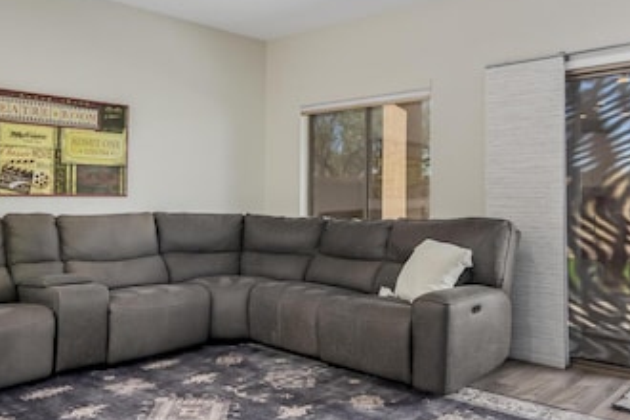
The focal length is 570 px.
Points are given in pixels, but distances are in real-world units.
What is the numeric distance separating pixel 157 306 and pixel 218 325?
1.75 feet

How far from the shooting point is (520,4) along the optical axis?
400 centimetres

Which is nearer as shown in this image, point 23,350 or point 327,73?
point 23,350

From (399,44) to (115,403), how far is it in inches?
136

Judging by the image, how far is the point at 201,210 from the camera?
215 inches

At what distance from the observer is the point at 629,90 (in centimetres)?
359

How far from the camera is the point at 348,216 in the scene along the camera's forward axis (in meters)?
5.43

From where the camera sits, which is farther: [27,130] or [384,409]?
[27,130]

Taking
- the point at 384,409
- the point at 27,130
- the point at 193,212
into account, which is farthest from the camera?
the point at 193,212

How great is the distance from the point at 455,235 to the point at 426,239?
0.23m

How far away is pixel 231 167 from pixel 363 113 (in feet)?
4.71

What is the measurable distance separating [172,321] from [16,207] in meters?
1.48

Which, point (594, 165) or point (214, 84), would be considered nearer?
point (594, 165)

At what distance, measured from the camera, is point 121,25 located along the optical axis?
4.86 m

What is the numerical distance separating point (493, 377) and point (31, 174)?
361 centimetres

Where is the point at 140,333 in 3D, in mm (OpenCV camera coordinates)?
(-1148, 814, 3884)

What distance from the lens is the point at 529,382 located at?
350 cm

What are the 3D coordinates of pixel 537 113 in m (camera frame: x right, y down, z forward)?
(1.57, -0.68, 3.87)

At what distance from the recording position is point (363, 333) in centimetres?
347

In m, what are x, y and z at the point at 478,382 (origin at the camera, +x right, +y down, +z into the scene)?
(1.02, 1.07, 3.50)

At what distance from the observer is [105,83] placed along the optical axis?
4.78 m

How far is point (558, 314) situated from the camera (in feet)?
12.5

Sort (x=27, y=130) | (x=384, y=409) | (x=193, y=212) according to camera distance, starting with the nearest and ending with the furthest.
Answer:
1. (x=384, y=409)
2. (x=27, y=130)
3. (x=193, y=212)
